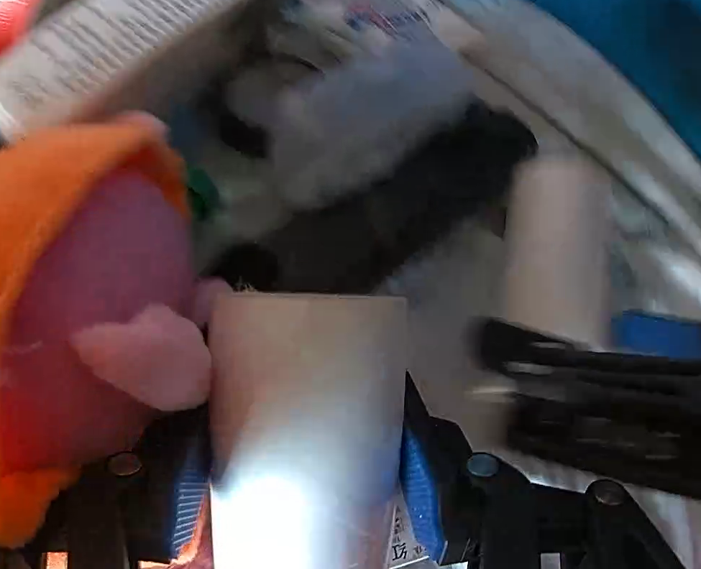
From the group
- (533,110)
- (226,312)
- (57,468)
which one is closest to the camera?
(57,468)

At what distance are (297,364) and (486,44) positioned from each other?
0.919ft

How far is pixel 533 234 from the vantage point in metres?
0.191

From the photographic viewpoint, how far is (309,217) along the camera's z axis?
19.1 cm

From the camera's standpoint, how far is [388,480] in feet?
0.297

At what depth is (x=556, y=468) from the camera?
0.600ft

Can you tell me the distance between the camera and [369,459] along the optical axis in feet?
0.282

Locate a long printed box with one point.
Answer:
(129,25)

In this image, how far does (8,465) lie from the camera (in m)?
0.056

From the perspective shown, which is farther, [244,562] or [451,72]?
[451,72]

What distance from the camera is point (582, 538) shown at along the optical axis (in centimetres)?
6.6

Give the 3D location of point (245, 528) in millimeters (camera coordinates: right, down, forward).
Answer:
(-21, 52, 82)

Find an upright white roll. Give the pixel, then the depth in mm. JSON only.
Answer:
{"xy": [308, 463], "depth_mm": 82}

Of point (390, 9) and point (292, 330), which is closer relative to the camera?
point (292, 330)

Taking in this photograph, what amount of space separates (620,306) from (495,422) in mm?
108

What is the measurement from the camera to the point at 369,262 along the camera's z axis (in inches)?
7.57

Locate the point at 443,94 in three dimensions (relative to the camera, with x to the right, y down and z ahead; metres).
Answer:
(0.048, -0.092, 0.200)

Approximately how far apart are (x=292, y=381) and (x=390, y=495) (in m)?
0.036

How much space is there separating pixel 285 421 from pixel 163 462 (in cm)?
2.6
